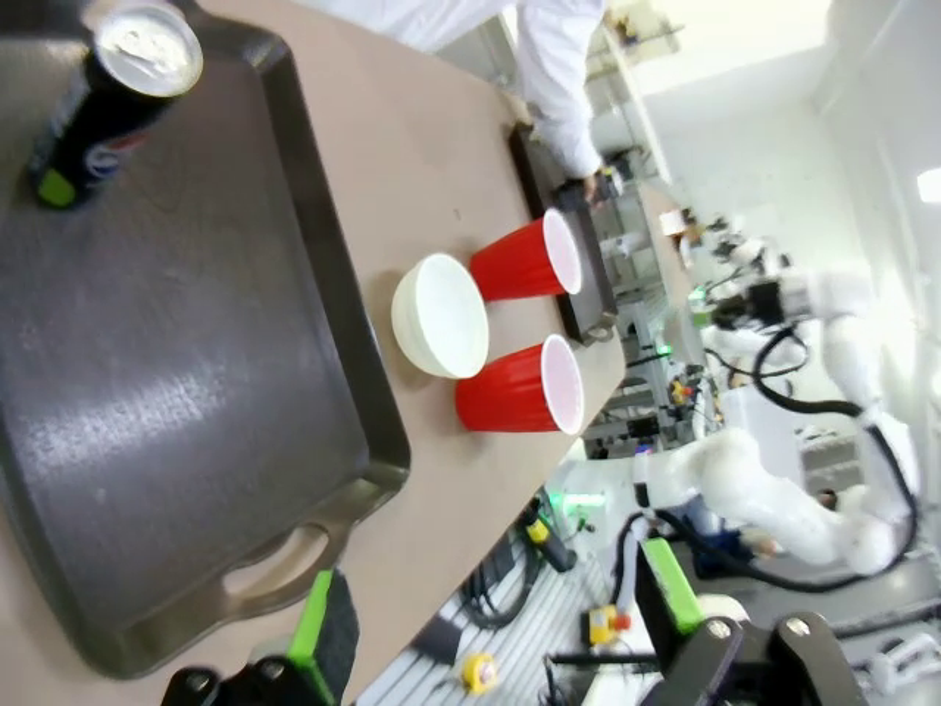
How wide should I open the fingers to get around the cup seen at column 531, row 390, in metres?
0.077 metres
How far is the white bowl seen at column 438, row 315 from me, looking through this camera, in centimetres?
46.5 centimetres
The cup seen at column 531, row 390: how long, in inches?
5.1 inches
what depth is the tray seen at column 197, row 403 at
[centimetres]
28.4 centimetres
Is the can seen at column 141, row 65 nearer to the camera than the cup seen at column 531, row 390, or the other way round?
The can
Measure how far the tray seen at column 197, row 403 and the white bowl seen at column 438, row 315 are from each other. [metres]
0.234 metres
